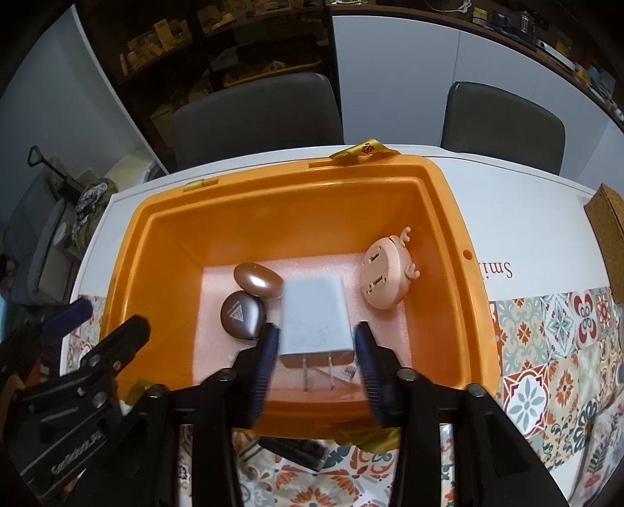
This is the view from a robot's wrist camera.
<question>Ranking the spot at pixel column 405, row 365 and the spot at pixel column 389, row 367 by distance from the camera, which comes out farther?</question>
<answer>the spot at pixel column 405, row 365</answer>
<question>What's the depth to the spot at pixel column 504, row 335, in inches?</question>
<answer>approx. 9.1 inches</answer>
<question>The spot at pixel column 330, row 245 or the spot at pixel column 267, row 141, farther from camera?</question>
<answer>the spot at pixel column 267, row 141</answer>
<question>Is the spot at pixel column 385, row 229 farther from the camera than the spot at pixel column 471, row 109, or is it the other way around?</question>
<answer>the spot at pixel column 471, row 109</answer>
<question>I want to know how far the spot at pixel column 405, row 365 is from the spot at pixel column 389, row 367. In inches, please.</question>
<answer>approx. 6.8 inches</answer>
